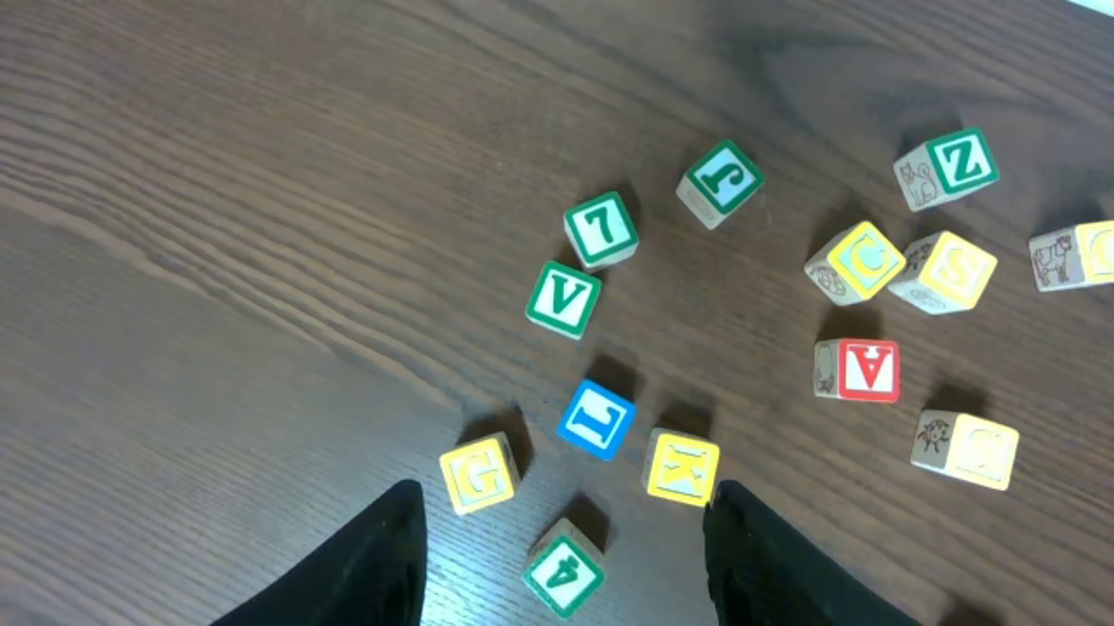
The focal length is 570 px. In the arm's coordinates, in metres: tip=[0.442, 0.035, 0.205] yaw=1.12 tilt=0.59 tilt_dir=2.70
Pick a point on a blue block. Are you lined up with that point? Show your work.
Blue block: pixel (597, 418)
Going straight down, the gripper lands at: (561, 432)
Offset right in the image ≈ 0.018 m
Offset up in the image ≈ 0.007 m
Image right, in the arm's axes = (cos(yaw), sin(yaw)) = (cos(1.12), sin(1.12)) = (0.436, 0.900)
Image up, in the arm's axes = (-sin(yaw), cos(yaw)) = (-0.900, 0.436)
Move = offset right × image right + offset up × image up = 0.018 × (0.436, 0.900) + 0.007 × (-0.900, 0.436) = (0.002, 0.019) m
Goal = tip + move = (0.442, 0.035) + (0.002, 0.019) = (0.444, 0.054) m
Distance to move = √(0.002² + 0.019²) = 0.019 m
Lined up (within 0.02 m)? 0.019 < 0.02, so yes
